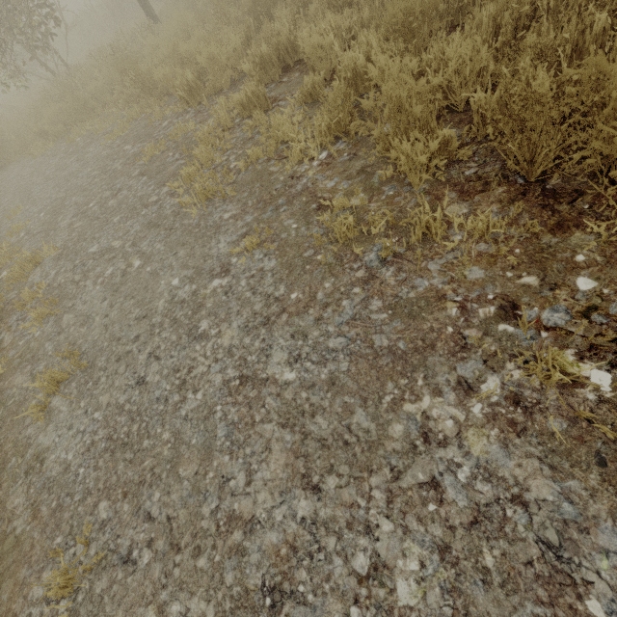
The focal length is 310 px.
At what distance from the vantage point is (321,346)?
1.80 meters

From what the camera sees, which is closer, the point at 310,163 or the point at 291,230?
the point at 291,230

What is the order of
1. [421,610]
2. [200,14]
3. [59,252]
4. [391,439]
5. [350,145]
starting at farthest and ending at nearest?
[200,14], [59,252], [350,145], [391,439], [421,610]

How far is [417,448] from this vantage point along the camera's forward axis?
4.40 feet

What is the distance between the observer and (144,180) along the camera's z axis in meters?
4.32

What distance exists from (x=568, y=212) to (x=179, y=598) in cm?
271

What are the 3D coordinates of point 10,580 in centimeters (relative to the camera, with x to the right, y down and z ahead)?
(-165, 151, 171)

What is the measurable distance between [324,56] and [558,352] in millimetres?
4178

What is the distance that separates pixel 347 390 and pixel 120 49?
12.6m

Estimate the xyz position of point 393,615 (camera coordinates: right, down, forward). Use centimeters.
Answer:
(30, 108, 109)

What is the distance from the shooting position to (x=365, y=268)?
200cm

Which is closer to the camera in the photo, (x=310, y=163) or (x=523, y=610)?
(x=523, y=610)

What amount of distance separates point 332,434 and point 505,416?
2.49ft

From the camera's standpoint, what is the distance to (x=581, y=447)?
3.77 feet

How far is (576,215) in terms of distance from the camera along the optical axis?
167 centimetres

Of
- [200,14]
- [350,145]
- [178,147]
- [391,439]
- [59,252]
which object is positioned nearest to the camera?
[391,439]

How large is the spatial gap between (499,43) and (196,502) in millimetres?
3750

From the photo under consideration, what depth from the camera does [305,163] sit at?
299 cm

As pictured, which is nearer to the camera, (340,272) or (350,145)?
(340,272)

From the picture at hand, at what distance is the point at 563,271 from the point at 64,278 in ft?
15.0

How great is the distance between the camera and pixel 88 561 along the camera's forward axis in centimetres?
160

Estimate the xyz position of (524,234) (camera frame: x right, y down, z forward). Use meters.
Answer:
(1.20, -0.41, 1.71)

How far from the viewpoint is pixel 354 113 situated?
119 inches
